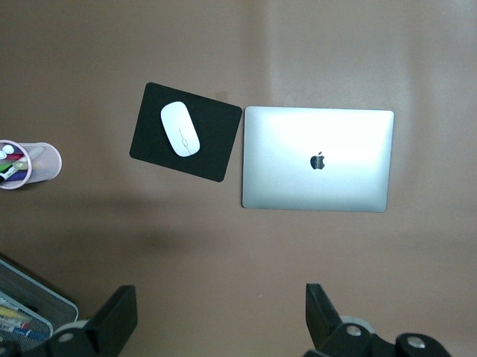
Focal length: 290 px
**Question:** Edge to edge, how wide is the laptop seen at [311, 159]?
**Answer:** About 209 mm

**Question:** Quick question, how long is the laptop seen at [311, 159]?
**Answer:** About 303 mm

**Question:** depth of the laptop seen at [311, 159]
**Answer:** About 597 mm

